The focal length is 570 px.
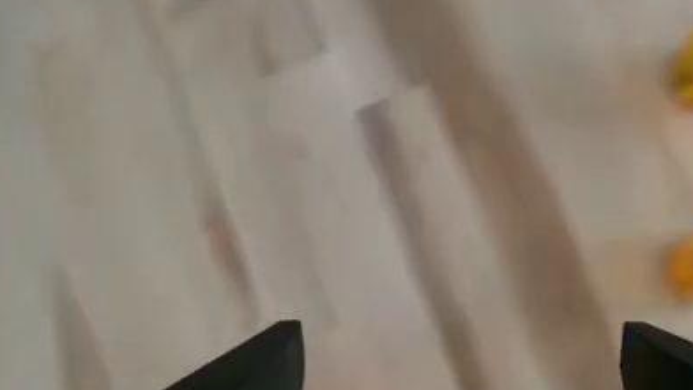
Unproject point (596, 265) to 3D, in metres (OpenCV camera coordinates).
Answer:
(0.135, 0.038, 0.293)

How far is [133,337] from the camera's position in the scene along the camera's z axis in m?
0.331

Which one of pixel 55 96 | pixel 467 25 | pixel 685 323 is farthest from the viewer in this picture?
pixel 55 96

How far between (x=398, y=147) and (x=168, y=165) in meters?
0.136

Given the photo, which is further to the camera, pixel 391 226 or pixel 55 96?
pixel 55 96

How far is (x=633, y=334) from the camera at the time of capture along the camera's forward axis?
0.315ft

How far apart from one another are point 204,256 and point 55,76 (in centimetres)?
15.1

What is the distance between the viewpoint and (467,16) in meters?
0.338

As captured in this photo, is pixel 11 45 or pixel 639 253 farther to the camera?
pixel 11 45

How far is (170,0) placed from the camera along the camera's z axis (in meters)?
0.376

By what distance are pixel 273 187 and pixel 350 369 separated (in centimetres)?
11.2

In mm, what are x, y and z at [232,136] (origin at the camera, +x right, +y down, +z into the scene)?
(-65, -33, 349)

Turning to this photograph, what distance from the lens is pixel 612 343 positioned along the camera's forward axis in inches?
11.14

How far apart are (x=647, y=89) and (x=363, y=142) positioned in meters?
0.163

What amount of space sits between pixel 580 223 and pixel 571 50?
0.330ft

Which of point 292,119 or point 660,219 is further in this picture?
point 292,119

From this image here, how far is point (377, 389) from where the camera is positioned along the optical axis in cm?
30.1

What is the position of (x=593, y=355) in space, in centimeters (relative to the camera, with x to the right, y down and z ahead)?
(13.0, 8.4, 28.3)

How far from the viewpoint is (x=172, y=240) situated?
34.1 cm

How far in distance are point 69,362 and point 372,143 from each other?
0.693ft

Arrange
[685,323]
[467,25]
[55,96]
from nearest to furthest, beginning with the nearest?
1. [685,323]
2. [467,25]
3. [55,96]

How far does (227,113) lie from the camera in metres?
0.353

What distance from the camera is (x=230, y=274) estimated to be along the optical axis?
33.0cm
